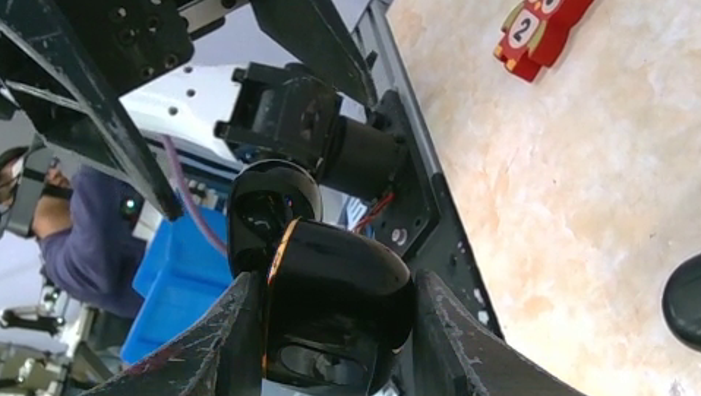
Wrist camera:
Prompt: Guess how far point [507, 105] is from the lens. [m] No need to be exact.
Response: 0.44

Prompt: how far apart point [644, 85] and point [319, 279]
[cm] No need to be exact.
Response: 27

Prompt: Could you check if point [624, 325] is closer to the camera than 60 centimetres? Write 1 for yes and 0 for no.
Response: 1

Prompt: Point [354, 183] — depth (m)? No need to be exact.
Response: 0.53

